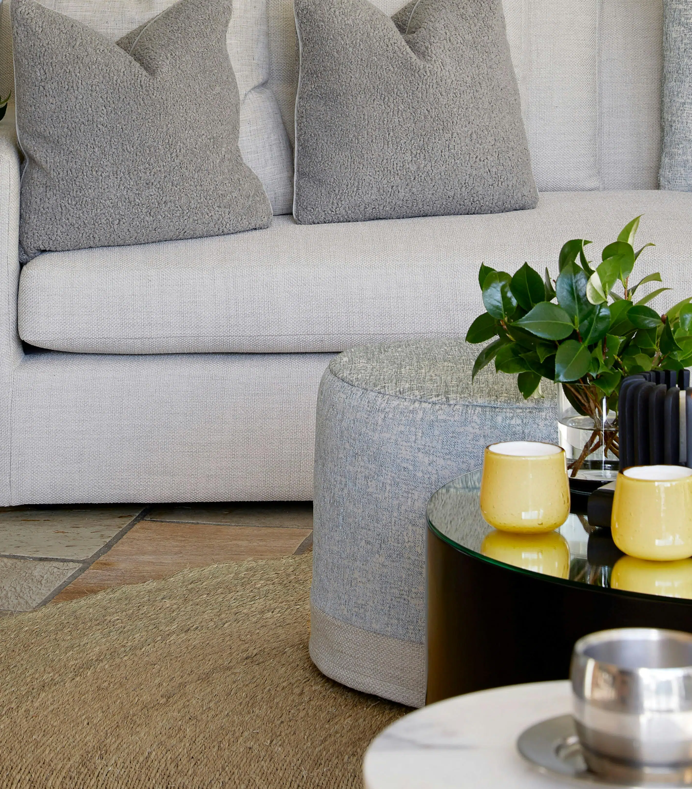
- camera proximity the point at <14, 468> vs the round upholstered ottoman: The round upholstered ottoman
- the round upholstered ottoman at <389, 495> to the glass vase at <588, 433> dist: 0.3 metres
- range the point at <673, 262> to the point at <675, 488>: 1.3 metres
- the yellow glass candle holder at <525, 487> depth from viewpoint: 1.7 metres
